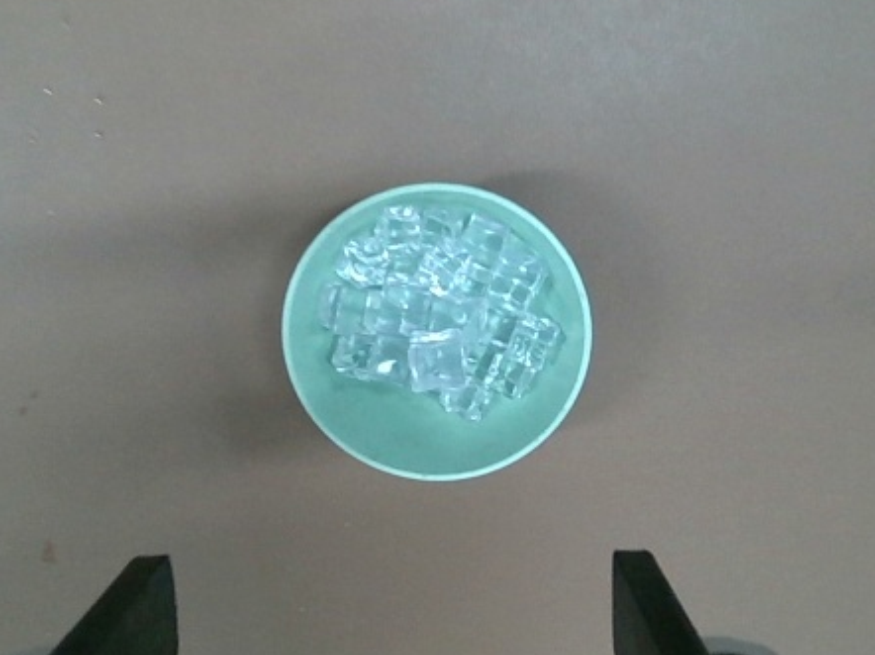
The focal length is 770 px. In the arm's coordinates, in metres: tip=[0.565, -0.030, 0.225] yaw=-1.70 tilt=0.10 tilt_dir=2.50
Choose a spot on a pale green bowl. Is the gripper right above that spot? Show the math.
Pale green bowl: at (396, 430)
Going straight down, the gripper lands at: (437, 328)
Offset right in the image ~ -0.020 m
Offset up in the image ~ -0.046 m
Image right, in the arm's axes = (cos(yaw), sin(yaw)) = (cos(-1.70), sin(-1.70)) = (-0.129, -0.992)
Image up, in the arm's axes = (-sin(yaw), cos(yaw)) = (0.992, -0.129)
Move = offset right * image right + offset up * image up = -0.020 * (-0.129, -0.992) + (-0.046) * (0.992, -0.129) = (-0.043, 0.026) m
New position = tip + move = (0.565, -0.030) + (-0.043, 0.026) = (0.522, -0.004) m
Length of the move = sqrt((-0.043)**2 + 0.026**2) = 0.050 m
Lined up (within 0.02 m)? 0.050 >= 0.02, so no
